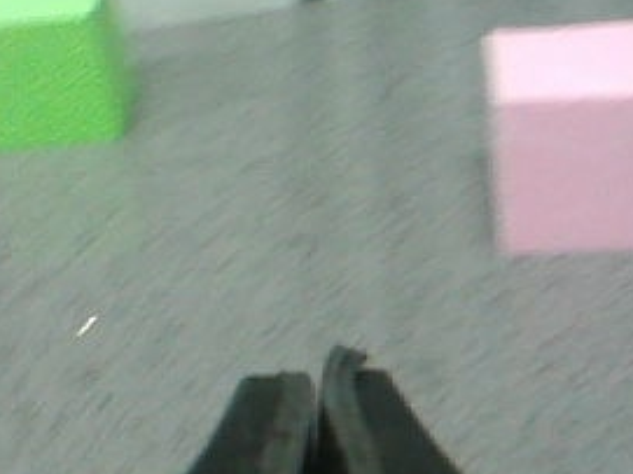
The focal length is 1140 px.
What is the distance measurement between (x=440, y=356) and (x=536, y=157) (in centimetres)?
7.3

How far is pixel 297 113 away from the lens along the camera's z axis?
1.656ft

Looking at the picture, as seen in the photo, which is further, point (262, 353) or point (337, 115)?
point (337, 115)

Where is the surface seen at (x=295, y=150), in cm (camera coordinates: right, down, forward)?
(-0.9, -3.6, 47.4)

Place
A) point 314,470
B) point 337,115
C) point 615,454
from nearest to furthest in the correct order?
point 314,470 → point 615,454 → point 337,115

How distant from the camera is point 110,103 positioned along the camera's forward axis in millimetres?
488

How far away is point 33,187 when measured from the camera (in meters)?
0.469

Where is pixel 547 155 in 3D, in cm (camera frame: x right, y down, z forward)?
(7.4, -2.6, 36.7)

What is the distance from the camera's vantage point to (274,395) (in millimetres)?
114

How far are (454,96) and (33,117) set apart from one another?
0.601ft

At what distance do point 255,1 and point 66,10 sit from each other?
0.171 meters

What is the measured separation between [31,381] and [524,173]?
169 millimetres

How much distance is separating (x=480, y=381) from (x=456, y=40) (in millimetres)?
266

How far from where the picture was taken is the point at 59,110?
48.9 cm

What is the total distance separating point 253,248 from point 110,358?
0.072m

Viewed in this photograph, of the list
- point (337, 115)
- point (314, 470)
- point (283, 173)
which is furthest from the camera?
point (337, 115)

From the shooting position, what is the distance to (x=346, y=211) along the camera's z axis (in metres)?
0.426

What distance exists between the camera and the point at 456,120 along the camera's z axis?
48.4 centimetres

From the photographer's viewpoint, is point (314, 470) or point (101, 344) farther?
point (101, 344)

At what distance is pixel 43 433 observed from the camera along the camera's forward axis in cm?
33.5

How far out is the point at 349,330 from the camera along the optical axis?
1.187ft

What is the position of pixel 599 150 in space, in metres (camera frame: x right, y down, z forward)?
(0.090, -0.028, 0.363)

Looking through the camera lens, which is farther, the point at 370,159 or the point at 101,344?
the point at 370,159
